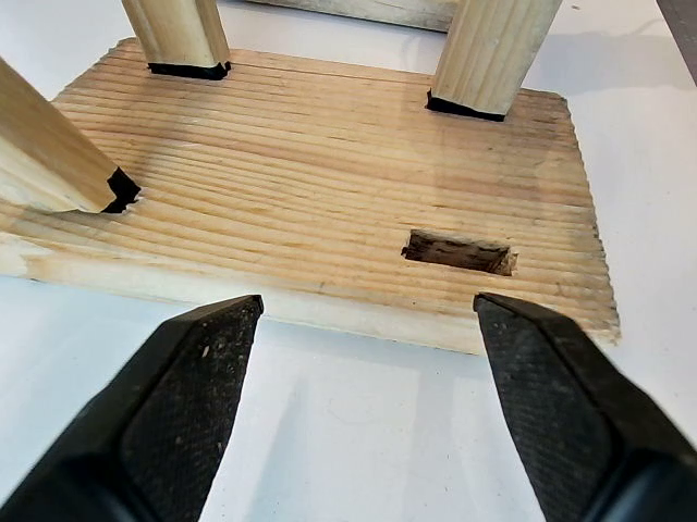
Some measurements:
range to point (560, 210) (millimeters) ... 150
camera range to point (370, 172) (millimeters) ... 158
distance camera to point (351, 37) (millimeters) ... 257
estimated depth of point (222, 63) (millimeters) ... 191
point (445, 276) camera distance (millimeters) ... 129
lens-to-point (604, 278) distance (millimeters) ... 131
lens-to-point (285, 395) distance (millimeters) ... 125
